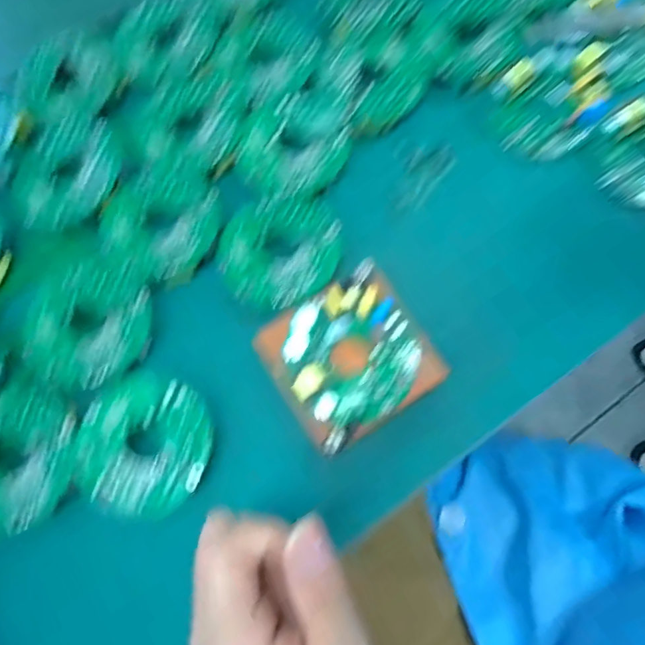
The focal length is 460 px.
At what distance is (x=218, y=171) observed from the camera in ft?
0.887

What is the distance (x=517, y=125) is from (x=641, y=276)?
11.5cm

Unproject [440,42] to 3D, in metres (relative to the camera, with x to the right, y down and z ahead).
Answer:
(0.073, -0.173, 0.287)

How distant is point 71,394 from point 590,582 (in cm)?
35.5

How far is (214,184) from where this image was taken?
10.56 inches

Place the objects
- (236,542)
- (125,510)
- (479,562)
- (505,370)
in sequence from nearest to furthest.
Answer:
(236,542) < (125,510) < (505,370) < (479,562)

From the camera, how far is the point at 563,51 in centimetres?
28.0

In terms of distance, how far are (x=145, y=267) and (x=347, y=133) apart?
0.139m

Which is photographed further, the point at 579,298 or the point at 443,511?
the point at 443,511

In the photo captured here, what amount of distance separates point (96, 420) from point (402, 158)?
223mm

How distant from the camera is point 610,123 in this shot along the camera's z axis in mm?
267

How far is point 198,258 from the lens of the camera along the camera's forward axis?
259 mm

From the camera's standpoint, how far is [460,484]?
399 millimetres

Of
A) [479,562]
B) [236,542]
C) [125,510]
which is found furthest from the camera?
[479,562]

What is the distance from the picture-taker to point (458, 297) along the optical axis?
271 mm

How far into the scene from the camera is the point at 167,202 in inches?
10.43

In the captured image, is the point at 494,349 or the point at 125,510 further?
the point at 494,349

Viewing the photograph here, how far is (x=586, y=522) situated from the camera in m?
0.350

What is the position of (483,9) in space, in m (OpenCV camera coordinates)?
(0.101, -0.196, 0.291)

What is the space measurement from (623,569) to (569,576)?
0.035 m

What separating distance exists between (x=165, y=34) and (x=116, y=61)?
0.035 m

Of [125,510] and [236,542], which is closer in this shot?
[236,542]

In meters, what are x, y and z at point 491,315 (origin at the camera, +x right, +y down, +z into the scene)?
(0.098, -0.004, 0.269)
